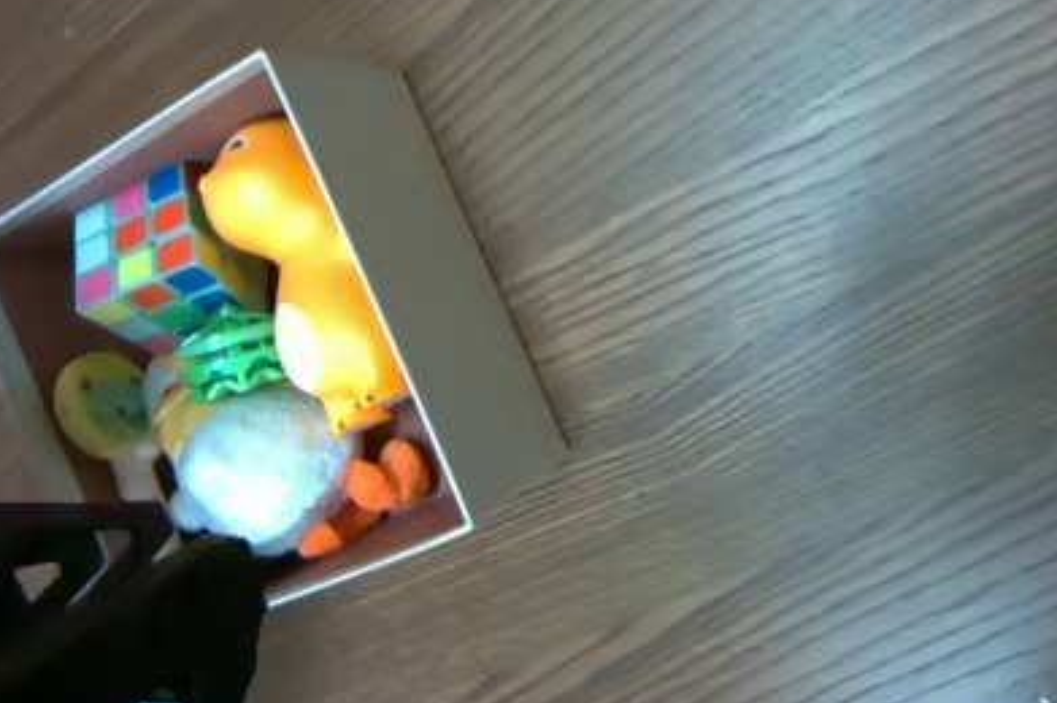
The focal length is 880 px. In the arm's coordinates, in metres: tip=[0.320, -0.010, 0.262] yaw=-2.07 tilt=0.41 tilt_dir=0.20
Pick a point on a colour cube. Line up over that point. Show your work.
Colour cube: at (163, 274)
Going straight down, the gripper lands at: (845, 275)
Gap right in the image ~ -0.273 m
Gap up in the image ~ -0.002 m
Image right, in the arm's axes = (cos(yaw), sin(yaw)) = (cos(-2.07), sin(-2.07)) = (-0.479, -0.878)
Image up, in the arm's axes = (-sin(yaw), cos(yaw)) = (0.878, -0.479)
Move = gap right * image right + gap up * image up = -0.273 * (-0.479, -0.878) + (-0.002) * (0.878, -0.479) = (0.129, 0.241) m
New position = tip + move = (0.320, -0.010) + (0.129, 0.241) = (0.449, 0.231) m
Distance to move = sqrt(0.129**2 + 0.241**2) = 0.273 m
Already lined up (within 0.02 m)? 0.273 >= 0.02, so no
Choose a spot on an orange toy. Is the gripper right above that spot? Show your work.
Orange toy: at (271, 214)
Going straight down, the gripper lands at: (845, 275)
Gap right in the image ~ -0.229 m
Gap up in the image ~ 0.022 m
Image right, in the arm's axes = (cos(yaw), sin(yaw)) = (cos(-2.07), sin(-2.07)) = (-0.479, -0.878)
Image up, in the arm's axes = (-sin(yaw), cos(yaw)) = (0.878, -0.479)
Move = gap right * image right + gap up * image up = -0.229 * (-0.479, -0.878) + 0.022 * (0.878, -0.479) = (0.129, 0.191) m
New position = tip + move = (0.320, -0.010) + (0.129, 0.191) = (0.449, 0.181) m
Distance to move = sqrt(0.129**2 + 0.191**2) = 0.230 m
Lined up (within 0.02 m)? 0.230 >= 0.02, so no
